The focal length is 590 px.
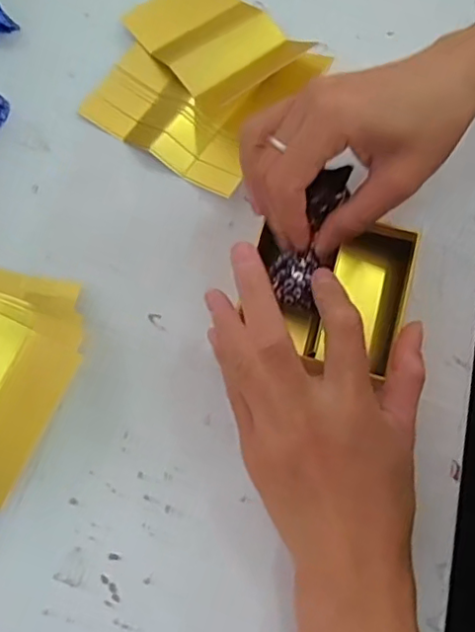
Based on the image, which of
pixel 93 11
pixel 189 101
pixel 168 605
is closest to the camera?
pixel 168 605

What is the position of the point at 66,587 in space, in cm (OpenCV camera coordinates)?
(-8.7, 13.5, 32.2)

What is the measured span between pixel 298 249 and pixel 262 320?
0.223 feet

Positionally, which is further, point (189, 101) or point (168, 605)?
point (189, 101)

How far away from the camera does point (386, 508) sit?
272 millimetres

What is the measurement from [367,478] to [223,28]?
1.023 ft

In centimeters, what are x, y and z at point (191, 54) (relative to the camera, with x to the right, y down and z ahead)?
(-3.1, -18.3, 39.3)

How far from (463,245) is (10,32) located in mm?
353

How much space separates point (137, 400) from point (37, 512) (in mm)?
76

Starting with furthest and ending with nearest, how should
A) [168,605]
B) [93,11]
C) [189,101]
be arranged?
[93,11], [189,101], [168,605]

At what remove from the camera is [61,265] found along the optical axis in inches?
14.62

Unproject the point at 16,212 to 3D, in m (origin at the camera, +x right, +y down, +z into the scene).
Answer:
(-0.144, -0.070, 0.385)

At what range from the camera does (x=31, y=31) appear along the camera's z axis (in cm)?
42.4

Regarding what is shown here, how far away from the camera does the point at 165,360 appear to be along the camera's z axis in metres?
0.349

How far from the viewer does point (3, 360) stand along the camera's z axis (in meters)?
0.325

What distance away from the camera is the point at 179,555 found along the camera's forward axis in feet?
1.056

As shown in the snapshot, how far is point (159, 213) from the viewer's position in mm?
377

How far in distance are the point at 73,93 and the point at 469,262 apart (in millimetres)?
290

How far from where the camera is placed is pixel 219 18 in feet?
1.325

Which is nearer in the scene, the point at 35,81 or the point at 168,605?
the point at 168,605

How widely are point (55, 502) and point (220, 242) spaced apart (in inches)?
6.83

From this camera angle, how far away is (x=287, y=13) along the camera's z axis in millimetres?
418
